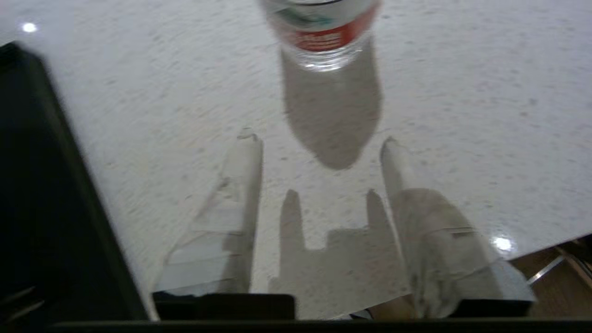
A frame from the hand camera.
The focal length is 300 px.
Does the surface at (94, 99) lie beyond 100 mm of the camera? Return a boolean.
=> True
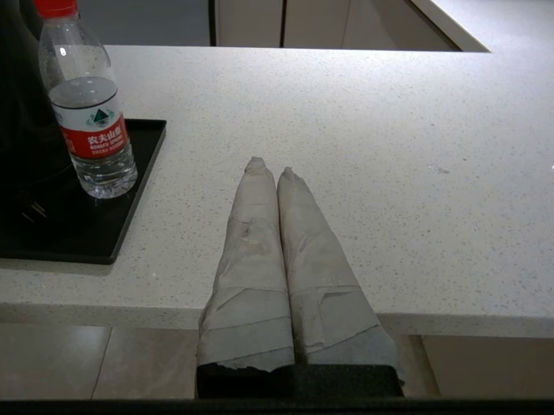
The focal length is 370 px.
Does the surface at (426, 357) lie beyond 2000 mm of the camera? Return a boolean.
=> False
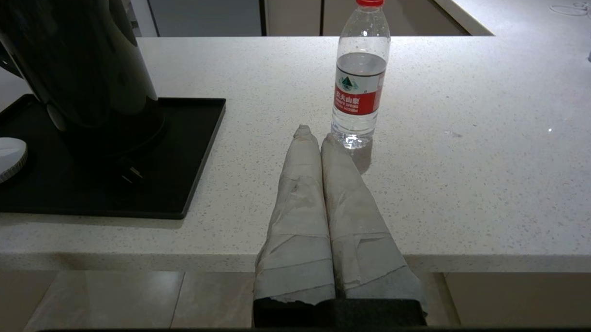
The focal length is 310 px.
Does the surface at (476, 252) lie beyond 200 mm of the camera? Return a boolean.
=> True
